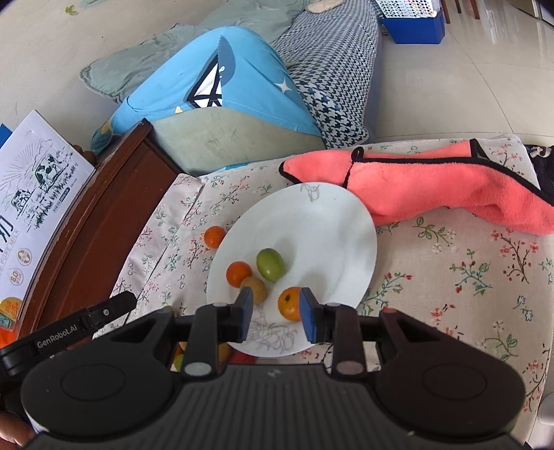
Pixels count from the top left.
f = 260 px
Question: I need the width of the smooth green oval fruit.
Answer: That'd be about 2.8 cm.

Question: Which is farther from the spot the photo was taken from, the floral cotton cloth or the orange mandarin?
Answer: My answer is the orange mandarin.

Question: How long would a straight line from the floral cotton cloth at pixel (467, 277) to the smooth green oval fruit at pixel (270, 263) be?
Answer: Close to 18.8 cm.

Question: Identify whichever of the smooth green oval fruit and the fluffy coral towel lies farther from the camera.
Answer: The smooth green oval fruit.

